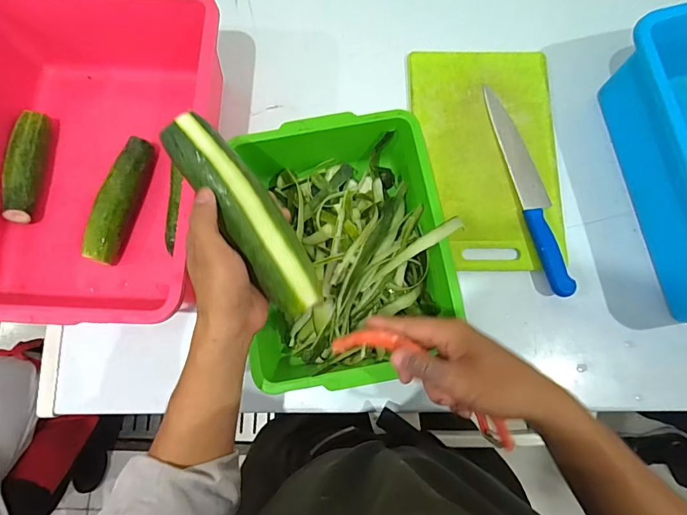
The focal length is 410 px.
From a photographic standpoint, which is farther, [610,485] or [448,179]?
[448,179]

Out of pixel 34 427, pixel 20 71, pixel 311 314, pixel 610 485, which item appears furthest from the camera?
pixel 34 427

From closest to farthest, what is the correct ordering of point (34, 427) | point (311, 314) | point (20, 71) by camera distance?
point (311, 314)
point (20, 71)
point (34, 427)

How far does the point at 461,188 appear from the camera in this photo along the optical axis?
0.566 meters

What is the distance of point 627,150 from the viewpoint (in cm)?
57.1

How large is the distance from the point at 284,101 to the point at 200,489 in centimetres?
49.1

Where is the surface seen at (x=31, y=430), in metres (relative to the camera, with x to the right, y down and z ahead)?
(-0.795, 0.442, 1.046)

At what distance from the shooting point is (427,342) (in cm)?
36.0

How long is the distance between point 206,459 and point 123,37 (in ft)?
1.815

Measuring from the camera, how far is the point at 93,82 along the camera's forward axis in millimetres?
603

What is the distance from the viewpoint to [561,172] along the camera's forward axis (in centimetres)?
58.4

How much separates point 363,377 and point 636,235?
443mm

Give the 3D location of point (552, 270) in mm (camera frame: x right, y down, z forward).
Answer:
(271, 16, 532)

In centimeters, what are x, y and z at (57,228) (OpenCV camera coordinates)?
(-38.7, -4.0, 55.7)

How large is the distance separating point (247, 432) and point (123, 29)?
28.61 inches

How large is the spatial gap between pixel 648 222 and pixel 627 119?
0.143 metres

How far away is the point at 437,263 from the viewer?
0.468 m

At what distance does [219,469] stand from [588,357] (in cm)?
47.1

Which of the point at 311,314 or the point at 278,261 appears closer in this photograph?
the point at 278,261

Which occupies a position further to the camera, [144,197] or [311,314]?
[144,197]

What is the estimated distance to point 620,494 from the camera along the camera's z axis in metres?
0.306

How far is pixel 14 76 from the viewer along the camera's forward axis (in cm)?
55.0

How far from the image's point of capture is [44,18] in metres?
0.526
